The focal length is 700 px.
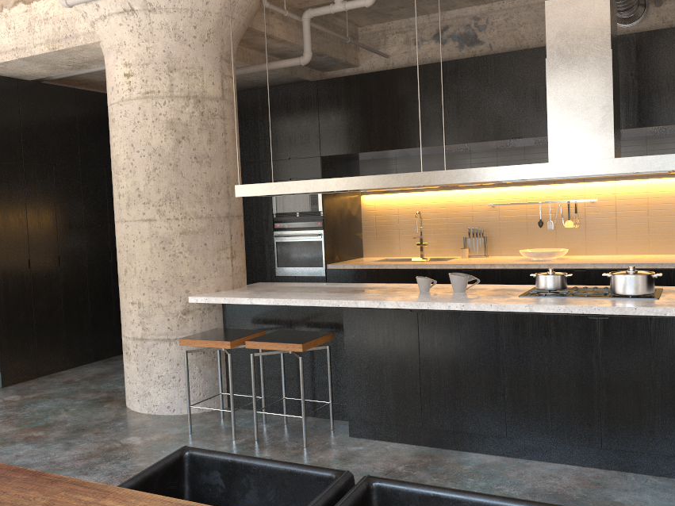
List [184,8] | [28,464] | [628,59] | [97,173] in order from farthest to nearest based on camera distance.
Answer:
[97,173], [628,59], [184,8], [28,464]

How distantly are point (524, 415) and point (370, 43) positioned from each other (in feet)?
18.5

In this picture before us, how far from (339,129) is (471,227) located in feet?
6.30

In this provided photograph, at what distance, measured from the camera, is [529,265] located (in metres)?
6.96

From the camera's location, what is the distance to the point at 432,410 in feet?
14.9

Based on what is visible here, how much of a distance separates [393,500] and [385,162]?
22.2 feet

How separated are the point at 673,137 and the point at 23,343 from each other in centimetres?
684

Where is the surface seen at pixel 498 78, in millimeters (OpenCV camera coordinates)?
(1576, -1714, 6928)

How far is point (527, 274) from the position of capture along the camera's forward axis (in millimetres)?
6943

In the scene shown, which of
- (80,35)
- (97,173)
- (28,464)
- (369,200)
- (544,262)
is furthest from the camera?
(369,200)

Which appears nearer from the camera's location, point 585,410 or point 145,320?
point 585,410

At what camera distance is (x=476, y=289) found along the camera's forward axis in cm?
509

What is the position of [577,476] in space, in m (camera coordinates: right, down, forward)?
(1.36, 1.26, 4.03)

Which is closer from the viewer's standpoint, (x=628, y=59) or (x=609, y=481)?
(x=609, y=481)

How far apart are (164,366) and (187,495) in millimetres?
3162

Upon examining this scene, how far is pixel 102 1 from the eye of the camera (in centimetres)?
530

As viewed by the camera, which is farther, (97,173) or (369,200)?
(369,200)

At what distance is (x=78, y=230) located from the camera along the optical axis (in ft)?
24.8

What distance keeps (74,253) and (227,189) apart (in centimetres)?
270

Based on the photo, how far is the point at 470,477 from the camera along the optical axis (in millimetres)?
4061

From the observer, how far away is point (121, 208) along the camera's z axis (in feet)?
18.5

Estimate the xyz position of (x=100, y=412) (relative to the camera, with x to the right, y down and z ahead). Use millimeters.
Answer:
(-1940, 1307, 5707)

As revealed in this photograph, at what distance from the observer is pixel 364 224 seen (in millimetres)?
8822
